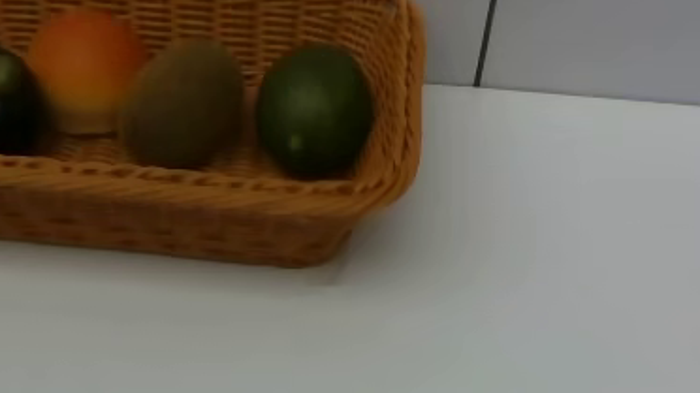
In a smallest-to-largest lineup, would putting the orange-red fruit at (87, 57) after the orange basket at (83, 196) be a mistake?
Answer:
yes
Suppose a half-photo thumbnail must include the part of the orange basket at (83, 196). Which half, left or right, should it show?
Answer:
left
